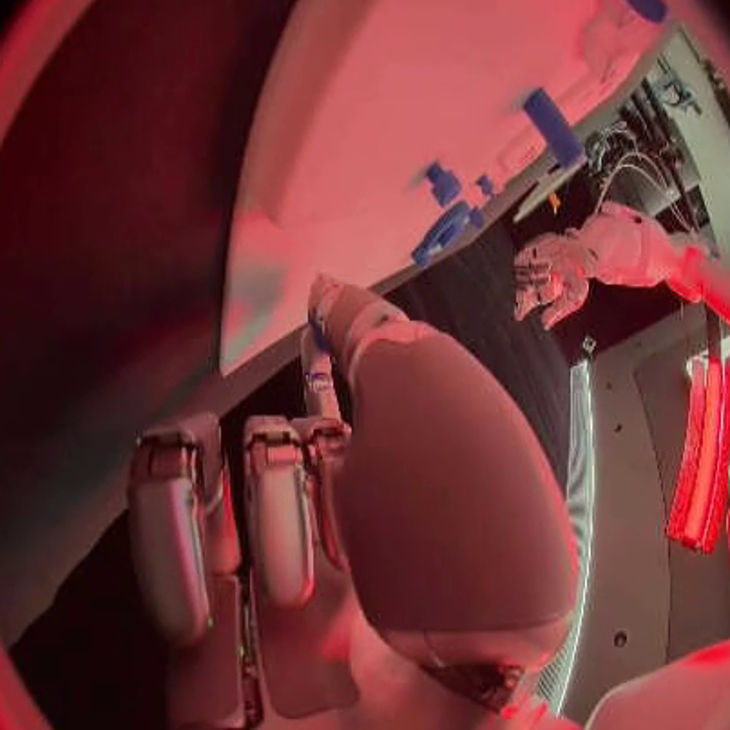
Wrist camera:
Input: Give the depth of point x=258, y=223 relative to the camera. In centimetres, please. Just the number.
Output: 8
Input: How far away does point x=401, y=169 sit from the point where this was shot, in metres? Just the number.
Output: 0.09
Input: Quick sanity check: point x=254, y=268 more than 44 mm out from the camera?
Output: yes
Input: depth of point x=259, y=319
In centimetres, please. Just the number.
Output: 14
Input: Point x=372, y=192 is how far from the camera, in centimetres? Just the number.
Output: 9
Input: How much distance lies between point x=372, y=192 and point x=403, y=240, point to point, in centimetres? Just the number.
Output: 13
